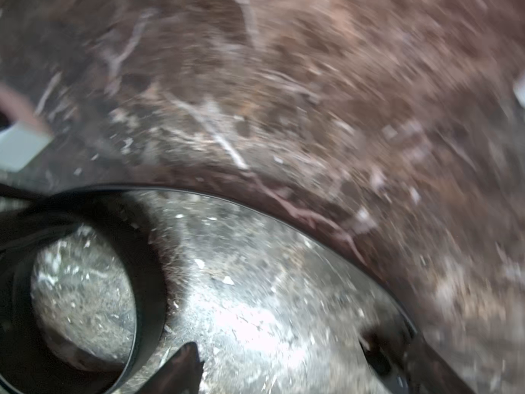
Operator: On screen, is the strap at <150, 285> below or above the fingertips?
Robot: above
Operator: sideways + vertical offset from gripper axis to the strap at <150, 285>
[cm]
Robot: 12.3 centimeters left, then 5.8 centimeters down
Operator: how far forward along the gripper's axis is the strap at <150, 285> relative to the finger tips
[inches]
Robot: 3.7 inches
